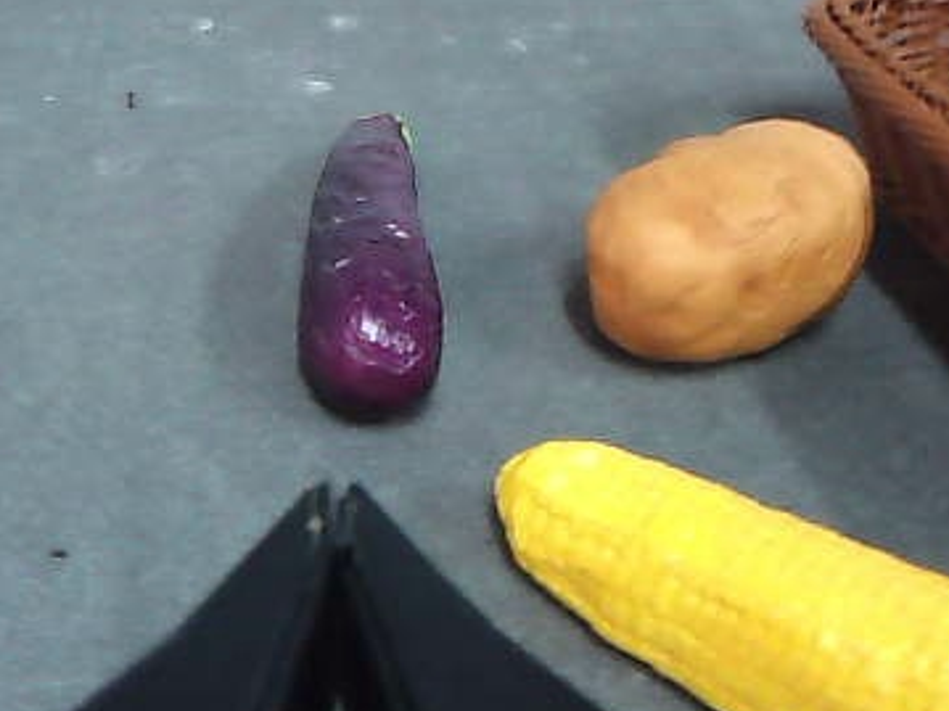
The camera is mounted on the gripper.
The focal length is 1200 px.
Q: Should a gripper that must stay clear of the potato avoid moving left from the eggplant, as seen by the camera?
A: no
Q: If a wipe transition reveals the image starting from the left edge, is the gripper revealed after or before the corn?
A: before
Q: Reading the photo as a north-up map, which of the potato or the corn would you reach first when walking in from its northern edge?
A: the potato
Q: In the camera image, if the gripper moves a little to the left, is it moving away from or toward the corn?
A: away from
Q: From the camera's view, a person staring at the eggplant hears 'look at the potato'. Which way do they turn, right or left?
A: right
